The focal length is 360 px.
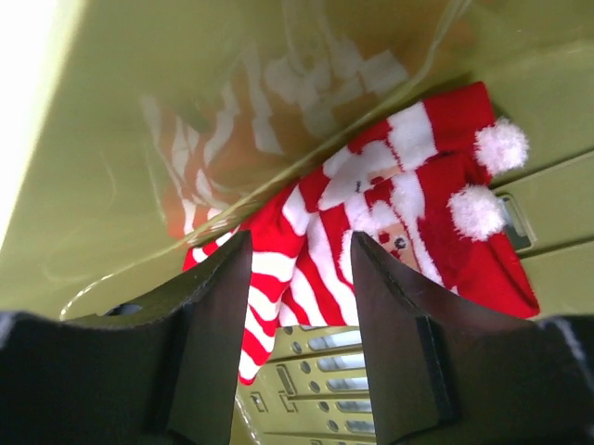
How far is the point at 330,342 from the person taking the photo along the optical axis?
0.244m

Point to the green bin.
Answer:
(112, 140)

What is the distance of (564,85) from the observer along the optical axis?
142 millimetres

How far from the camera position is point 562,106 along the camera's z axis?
0.145 metres

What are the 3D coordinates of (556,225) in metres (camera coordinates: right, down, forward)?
(0.114, 0.003, 0.160)

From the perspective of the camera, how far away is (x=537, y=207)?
161 mm

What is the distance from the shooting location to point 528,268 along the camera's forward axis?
0.168 metres

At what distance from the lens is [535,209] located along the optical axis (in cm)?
16.2

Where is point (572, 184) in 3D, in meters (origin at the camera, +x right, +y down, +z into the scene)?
(0.115, -0.015, 0.153)

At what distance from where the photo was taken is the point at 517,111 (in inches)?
6.00

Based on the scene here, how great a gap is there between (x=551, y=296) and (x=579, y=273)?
0.015 metres

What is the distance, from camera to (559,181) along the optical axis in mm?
155

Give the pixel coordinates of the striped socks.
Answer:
(371, 209)

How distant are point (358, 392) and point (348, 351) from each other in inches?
1.18

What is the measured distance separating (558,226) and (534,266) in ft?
0.068
